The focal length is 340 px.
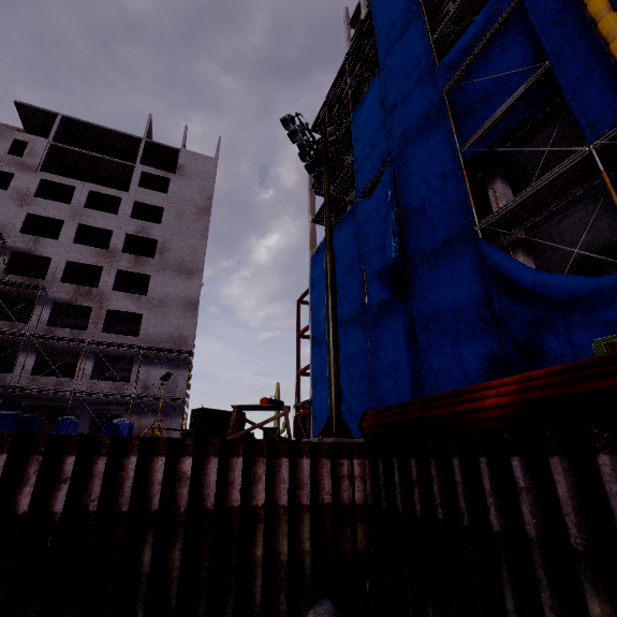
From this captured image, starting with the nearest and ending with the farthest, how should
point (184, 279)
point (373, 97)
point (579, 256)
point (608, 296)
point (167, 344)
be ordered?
point (608, 296)
point (579, 256)
point (373, 97)
point (167, 344)
point (184, 279)

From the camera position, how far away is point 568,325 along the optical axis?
9.78 m

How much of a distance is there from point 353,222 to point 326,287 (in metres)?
14.2

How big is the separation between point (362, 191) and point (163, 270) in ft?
66.7

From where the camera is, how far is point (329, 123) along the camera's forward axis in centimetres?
3114

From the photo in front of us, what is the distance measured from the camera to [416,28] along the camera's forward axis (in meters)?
20.0

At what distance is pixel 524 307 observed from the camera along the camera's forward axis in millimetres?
11256

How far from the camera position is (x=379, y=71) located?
2359 cm

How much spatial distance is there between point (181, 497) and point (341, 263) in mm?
19723

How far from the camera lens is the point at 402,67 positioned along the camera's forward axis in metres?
20.8

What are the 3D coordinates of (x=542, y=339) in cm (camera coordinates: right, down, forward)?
(686, 93, 1033)

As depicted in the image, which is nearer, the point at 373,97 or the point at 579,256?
the point at 579,256

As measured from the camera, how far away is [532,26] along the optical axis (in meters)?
12.8

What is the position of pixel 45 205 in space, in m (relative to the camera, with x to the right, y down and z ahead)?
(-23.95, -9.35, 30.55)

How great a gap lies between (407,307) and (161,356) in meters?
22.2

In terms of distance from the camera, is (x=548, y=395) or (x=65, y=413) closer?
(x=548, y=395)

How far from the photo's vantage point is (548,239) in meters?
13.6

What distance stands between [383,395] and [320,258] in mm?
14033

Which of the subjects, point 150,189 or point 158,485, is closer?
point 158,485

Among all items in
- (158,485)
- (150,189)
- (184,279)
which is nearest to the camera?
(158,485)

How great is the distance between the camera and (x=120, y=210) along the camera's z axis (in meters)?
33.2

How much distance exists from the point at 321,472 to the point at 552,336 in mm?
7677

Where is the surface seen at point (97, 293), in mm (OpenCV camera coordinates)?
(-18515, -1289, 29406)
